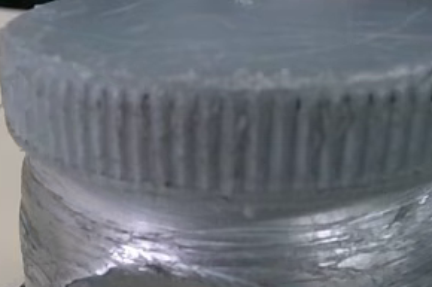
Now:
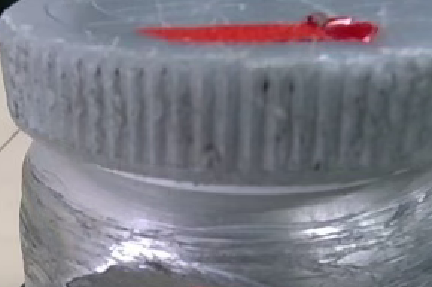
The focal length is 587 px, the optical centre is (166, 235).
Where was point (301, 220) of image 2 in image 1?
moved
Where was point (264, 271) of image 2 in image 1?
moved
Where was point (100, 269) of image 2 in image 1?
moved
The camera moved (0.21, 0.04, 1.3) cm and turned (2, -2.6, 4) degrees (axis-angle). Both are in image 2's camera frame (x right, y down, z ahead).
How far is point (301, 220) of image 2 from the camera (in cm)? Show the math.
Match in image 1: it moved, so can't triangulate
Depth ≈ 5.2 cm
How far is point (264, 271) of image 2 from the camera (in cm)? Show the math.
Match in image 1: it moved, so can't triangulate
Depth ≈ 5.4 cm
